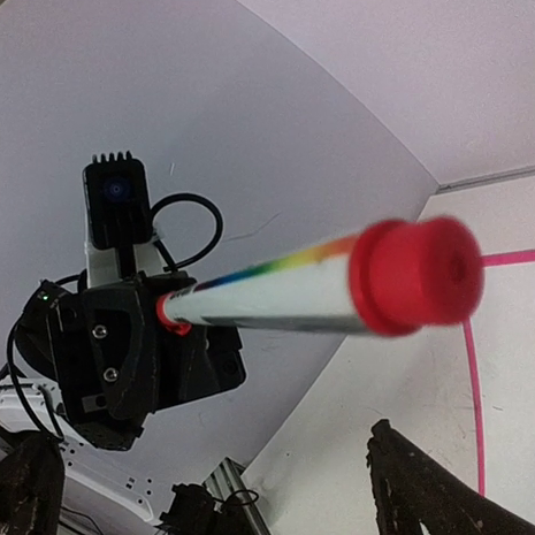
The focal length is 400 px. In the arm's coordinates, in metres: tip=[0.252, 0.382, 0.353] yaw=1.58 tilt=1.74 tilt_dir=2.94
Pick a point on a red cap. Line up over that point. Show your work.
Red cap: pixel (441, 281)
Spot straight below the gripper: right of the image
Error right in the image ≈ 0.056 m (measured in the arm's xy plane; from this camera angle, the point appears left of the landing spot)
Error up in the image ≈ -0.057 m
Image right, in the arm's axes = (cos(yaw), sin(yaw)) = (cos(1.58), sin(1.58)) = (-0.009, 1.000)
Image up, in the arm's axes = (-sin(yaw), cos(yaw)) = (-1.000, -0.009)
Move = error right * image right + error up * image up = 0.056 * (-0.009, 1.000) + (-0.057) * (-1.000, -0.009) = (0.056, 0.057) m
New position = tip + move = (0.252, 0.382) + (0.056, 0.057) = (0.308, 0.439) m
Distance to move = sqrt(0.056^2 + 0.057^2) = 0.080 m
Lined up before the move (within 0.02 m)? 0.080 >= 0.02, so no
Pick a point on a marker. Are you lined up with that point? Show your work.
Marker: pixel (364, 279)
Spot straight below the gripper: right of the image
Error right in the image ≈ 0.054 m (measured in the arm's xy plane; from this camera angle, the point appears left of the landing spot)
Error up in the image ≈ -0.052 m
Image right, in the arm's axes = (cos(yaw), sin(yaw)) = (cos(1.58), sin(1.58)) = (-0.009, 1.000)
Image up, in the arm's axes = (-sin(yaw), cos(yaw)) = (-1.000, -0.009)
Move = error right * image right + error up * image up = 0.054 * (-0.009, 1.000) + (-0.052) * (-1.000, -0.009) = (0.052, 0.054) m
New position = tip + move = (0.252, 0.382) + (0.052, 0.054) = (0.304, 0.436) m
Distance to move = sqrt(0.052^2 + 0.054^2) = 0.075 m
Lined up (within 0.02 m)? 0.075 >= 0.02, so no
